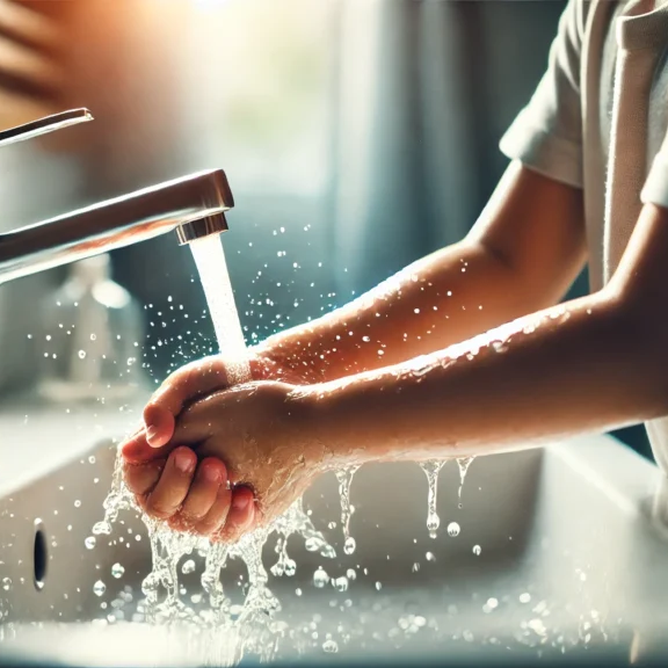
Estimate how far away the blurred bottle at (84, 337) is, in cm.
110.1
